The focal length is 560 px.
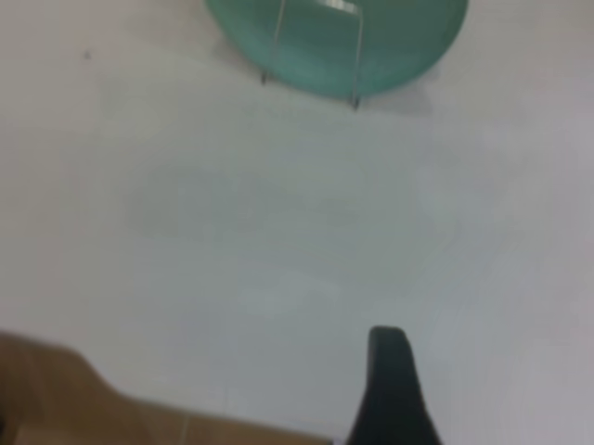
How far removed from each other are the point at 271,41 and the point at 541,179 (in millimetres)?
262

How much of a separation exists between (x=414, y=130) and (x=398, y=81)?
0.146 feet

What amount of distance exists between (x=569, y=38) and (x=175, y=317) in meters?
0.452

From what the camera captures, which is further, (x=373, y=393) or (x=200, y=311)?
(x=200, y=311)

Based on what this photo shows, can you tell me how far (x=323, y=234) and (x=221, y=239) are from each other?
81 mm

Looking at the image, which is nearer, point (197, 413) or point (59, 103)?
point (197, 413)

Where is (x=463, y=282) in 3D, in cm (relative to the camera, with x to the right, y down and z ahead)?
(13.5, 4.3, 44.5)

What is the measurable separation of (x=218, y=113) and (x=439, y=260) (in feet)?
0.732

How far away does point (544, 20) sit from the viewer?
0.556m

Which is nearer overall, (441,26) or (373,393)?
(373,393)

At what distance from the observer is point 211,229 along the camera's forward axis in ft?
1.467

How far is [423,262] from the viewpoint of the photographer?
0.449 metres

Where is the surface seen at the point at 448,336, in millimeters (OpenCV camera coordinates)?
(118, 83, 427)

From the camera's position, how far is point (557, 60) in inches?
21.18

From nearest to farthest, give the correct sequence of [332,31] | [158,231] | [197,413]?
[197,413] → [158,231] → [332,31]

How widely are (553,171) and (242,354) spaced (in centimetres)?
30.7

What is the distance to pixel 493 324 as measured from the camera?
1.421 feet

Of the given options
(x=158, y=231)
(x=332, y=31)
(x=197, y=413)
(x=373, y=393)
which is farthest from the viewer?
(x=332, y=31)

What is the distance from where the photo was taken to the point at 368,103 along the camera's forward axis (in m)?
0.505

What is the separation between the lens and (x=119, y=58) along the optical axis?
502 mm

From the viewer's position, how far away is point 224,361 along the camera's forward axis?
0.408 m

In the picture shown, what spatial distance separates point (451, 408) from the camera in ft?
1.334

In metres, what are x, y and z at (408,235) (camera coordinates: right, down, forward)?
(0.095, 0.007, 0.457)
